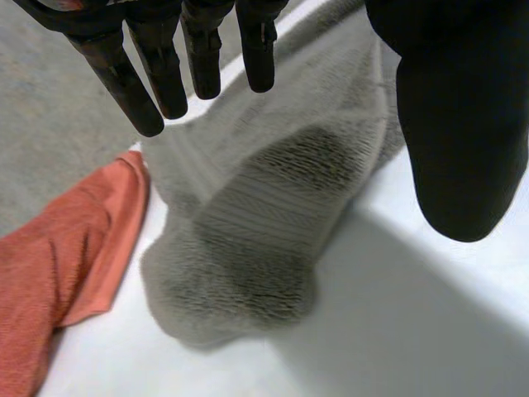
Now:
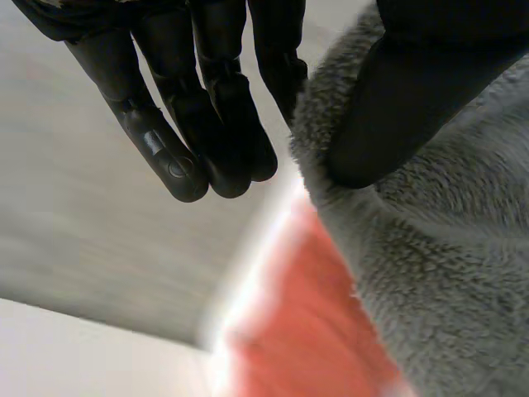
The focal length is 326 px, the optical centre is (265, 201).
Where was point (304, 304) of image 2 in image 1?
[46, 228]
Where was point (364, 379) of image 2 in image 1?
[39, 296]
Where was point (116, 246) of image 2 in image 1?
out of view
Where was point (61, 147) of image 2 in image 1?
out of view
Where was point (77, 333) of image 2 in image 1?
out of view
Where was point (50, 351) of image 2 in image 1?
out of view
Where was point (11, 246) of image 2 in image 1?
out of view
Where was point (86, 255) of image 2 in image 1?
out of view
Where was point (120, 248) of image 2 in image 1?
out of view
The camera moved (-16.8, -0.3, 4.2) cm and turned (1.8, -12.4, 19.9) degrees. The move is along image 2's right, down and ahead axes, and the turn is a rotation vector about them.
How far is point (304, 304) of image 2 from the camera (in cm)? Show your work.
Match in image 1: (46, 228)
Lens distortion: small
Corrected for the turn = (46, 228) rotated by (-1.8, 12.4, -19.9) degrees = (155, 289)
Disparity in x = 155 - 304 = -149 px
Pixels from centre = 155 - 265 = -110 px
Depth = (focal length * move right - pixels from centre * move ahead) / disparity = (326 * (-16.8) - (-110) * 4.2) / (-149) = (-5476.8 - (-462)) / (-149) = -5014.8 / (-149) = 33.7 cm
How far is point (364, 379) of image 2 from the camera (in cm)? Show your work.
Match in image 1: (39, 296)
Lens distortion: small
Corrected for the turn = (39, 296) rotated by (-1.8, 12.4, -19.9) degrees = (169, 350)
Disparity in x = 169 - 364 = -195 px
Pixels from centre = 169 - 265 = -96 px
Depth = (focal length * move right - pixels from centre * move ahead) / disparity = (326 * (-16.8) - (-96) * 4.2) / (-195) = (-5476.8 - (-403.2)) / (-195) = -5073.6 / (-195) = 26.0 cm
